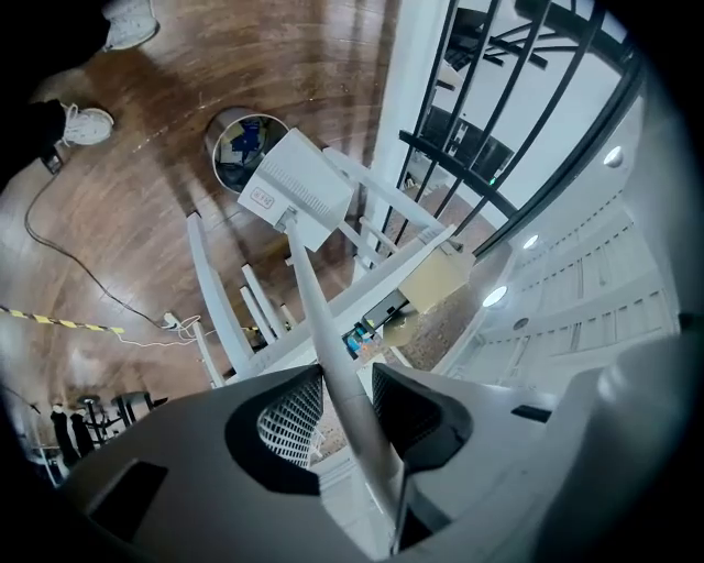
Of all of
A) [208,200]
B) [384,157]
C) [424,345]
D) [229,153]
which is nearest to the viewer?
[229,153]

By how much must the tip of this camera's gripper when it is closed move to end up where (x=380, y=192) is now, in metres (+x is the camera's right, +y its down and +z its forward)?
(0.118, -0.434, 0.573)

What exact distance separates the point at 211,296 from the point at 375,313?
602mm

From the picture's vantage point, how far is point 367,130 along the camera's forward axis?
2.844ft

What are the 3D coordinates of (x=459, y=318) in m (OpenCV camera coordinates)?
(2.484, 0.917, 3.394)

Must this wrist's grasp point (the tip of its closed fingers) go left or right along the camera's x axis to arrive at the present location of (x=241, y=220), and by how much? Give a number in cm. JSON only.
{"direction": "left", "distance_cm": 70.6}

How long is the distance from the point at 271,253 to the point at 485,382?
3618 mm

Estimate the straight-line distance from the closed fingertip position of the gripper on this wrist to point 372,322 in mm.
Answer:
561

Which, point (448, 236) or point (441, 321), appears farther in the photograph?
point (441, 321)

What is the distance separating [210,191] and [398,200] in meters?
0.918

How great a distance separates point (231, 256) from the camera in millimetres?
1059

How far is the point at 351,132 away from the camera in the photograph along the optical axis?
830 mm

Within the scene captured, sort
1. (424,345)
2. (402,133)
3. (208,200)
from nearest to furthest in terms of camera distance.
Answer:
(208,200)
(402,133)
(424,345)

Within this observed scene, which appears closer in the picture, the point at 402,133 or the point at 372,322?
the point at 372,322

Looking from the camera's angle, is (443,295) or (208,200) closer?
(443,295)

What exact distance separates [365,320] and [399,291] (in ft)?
0.604

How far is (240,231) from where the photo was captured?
963 millimetres

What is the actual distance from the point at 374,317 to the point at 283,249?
107.5cm

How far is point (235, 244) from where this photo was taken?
1.010 metres

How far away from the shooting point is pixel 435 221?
1.880 feet

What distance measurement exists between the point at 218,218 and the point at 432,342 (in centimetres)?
389.9

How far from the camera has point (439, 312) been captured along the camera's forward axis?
343.2cm

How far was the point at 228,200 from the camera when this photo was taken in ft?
2.443

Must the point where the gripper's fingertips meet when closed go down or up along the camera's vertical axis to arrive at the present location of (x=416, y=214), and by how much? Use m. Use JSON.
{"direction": "up", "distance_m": 0.302}

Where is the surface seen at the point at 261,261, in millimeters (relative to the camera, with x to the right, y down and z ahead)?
(-769, -150, 1309)

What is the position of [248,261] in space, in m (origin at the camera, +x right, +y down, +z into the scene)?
(-0.831, -0.142, 1.206)

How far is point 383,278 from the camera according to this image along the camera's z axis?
48.8cm
